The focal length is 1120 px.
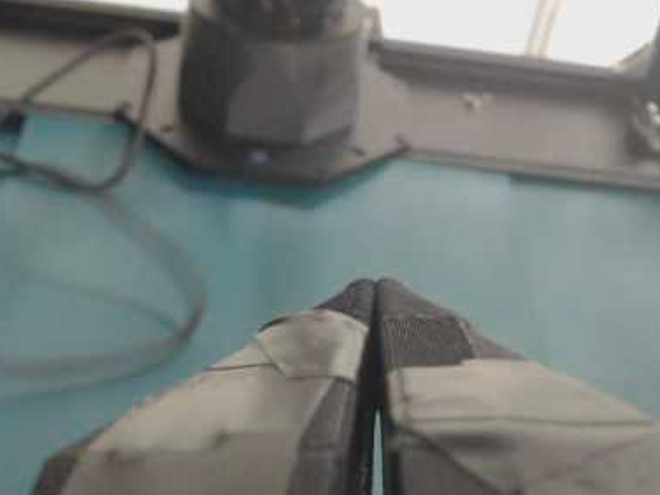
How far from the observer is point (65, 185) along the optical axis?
706 mm

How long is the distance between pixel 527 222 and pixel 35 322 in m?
0.332

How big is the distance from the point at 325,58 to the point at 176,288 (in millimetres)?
202

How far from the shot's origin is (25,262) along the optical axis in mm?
635

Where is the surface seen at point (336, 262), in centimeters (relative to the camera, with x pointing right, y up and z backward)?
(0.4, -0.9, -67.9)

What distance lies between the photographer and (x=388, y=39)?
935 mm

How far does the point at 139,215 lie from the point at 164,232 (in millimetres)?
24

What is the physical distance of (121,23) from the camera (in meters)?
0.899

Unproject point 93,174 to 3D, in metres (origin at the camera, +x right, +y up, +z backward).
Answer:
(-0.149, 0.046, -0.718)

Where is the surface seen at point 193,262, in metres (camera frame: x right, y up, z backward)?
(-0.079, -0.009, -0.658)

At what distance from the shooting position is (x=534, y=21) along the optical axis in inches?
60.61

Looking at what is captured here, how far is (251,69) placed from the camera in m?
0.736

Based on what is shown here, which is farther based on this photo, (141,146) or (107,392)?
(141,146)

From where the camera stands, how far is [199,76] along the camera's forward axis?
0.756 meters

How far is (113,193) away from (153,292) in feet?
0.334

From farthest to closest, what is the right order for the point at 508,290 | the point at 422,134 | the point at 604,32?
the point at 604,32, the point at 422,134, the point at 508,290

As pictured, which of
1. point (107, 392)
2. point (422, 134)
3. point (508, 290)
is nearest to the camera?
point (107, 392)

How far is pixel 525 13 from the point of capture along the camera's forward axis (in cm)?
153.2

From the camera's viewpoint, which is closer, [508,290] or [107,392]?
[107,392]

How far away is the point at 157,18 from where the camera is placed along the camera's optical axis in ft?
2.965

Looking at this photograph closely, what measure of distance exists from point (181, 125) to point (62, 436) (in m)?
0.292

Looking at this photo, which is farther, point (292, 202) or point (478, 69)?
point (478, 69)

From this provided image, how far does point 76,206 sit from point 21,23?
259 millimetres
